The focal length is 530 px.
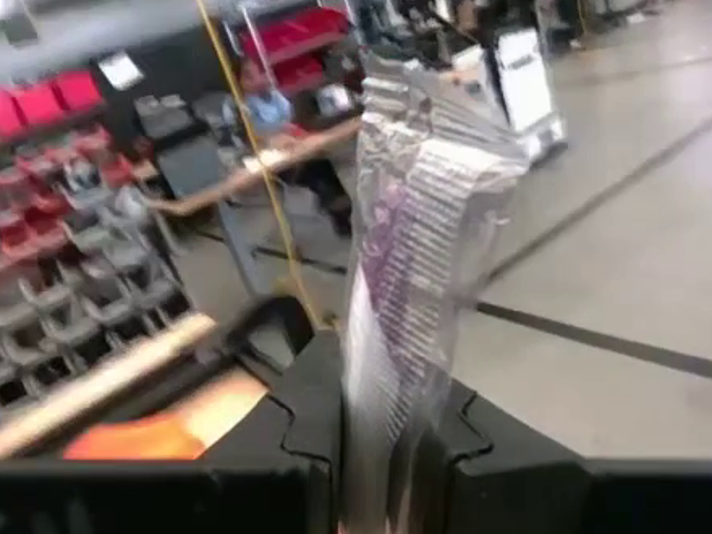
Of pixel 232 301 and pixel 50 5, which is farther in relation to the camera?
pixel 50 5

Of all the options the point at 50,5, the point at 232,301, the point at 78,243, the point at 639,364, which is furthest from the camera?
the point at 50,5

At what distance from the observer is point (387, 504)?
2.96 inches

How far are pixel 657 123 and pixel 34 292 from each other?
3498 mm

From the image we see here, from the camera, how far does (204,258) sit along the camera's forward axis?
383.7 centimetres

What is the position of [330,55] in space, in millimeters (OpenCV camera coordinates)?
(-244, -1960, 4830)

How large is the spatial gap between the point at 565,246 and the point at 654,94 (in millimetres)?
2212

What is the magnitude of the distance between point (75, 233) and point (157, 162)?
15.80 inches

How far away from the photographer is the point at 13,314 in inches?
68.36

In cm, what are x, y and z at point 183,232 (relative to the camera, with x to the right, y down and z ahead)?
(-147.0, -29.5, 431.5)

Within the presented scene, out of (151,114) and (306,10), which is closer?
(151,114)

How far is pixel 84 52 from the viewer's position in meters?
4.16

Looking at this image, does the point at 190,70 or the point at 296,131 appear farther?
the point at 190,70

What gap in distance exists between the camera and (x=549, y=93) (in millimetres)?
3443

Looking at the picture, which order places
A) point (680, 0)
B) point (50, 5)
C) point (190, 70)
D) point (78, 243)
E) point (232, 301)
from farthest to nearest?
point (680, 0)
point (190, 70)
point (50, 5)
point (232, 301)
point (78, 243)

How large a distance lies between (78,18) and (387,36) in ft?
8.61

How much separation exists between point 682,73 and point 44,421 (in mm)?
4712

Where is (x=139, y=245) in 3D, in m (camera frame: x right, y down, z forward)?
(-0.826, -0.083, 1.917)

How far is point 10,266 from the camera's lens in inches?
68.56

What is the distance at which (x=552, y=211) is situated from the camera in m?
2.73

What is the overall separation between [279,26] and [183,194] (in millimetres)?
3367

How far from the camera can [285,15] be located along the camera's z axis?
4.91 m

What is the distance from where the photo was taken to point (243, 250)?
8.062ft
